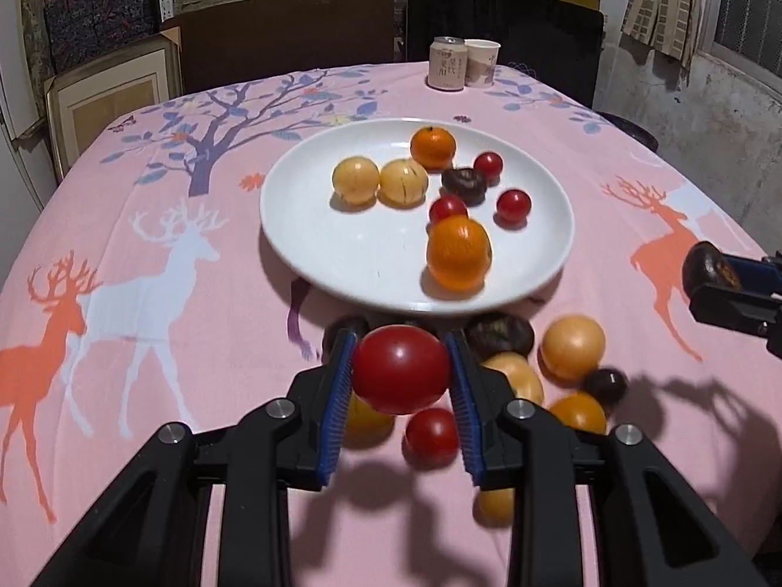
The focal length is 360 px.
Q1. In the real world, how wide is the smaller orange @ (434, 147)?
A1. ~0.05 m

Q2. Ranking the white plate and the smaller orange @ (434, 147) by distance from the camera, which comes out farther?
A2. the smaller orange

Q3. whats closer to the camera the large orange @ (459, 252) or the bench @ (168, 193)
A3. the large orange

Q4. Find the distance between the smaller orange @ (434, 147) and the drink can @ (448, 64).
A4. ~0.30 m

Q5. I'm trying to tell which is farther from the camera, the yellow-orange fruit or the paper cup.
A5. the paper cup

